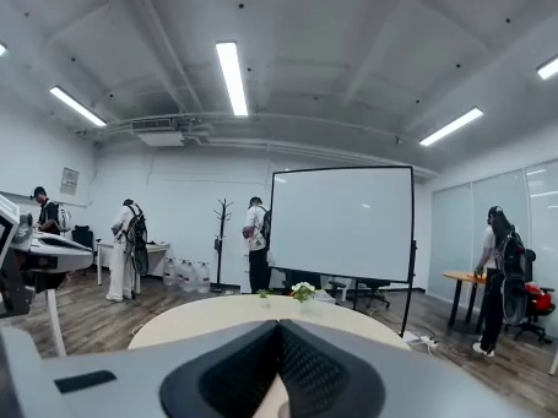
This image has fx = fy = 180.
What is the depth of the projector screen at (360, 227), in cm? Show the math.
True size ≈ 116.7 cm
Opposite edges: (271, 227), (413, 227)
Size in the image = 413 - 271 = 142 px
Distance from the camera = focal length × true size / size in the image = 180 × 116.7 / 142 = 147.9 cm
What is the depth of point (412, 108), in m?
2.84
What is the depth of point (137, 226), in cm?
239.9
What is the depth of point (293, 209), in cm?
159.9
